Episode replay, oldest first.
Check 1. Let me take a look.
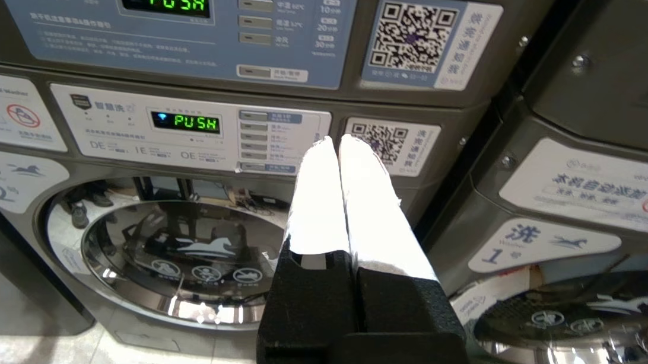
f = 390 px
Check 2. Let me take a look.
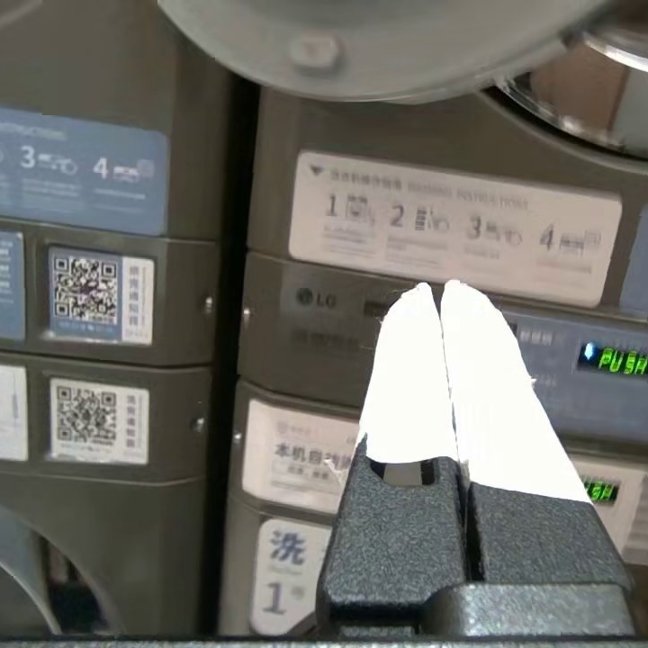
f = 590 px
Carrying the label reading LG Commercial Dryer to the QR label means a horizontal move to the left in the frame.
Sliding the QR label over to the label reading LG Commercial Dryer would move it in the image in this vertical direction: up.
